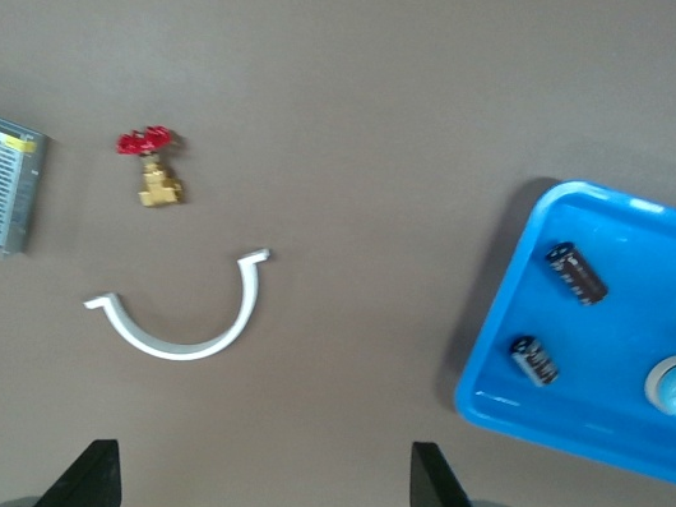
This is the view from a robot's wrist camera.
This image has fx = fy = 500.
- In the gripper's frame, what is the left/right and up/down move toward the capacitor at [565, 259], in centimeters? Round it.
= right by 27, up by 6
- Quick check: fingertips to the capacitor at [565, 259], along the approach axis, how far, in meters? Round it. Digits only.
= 0.31
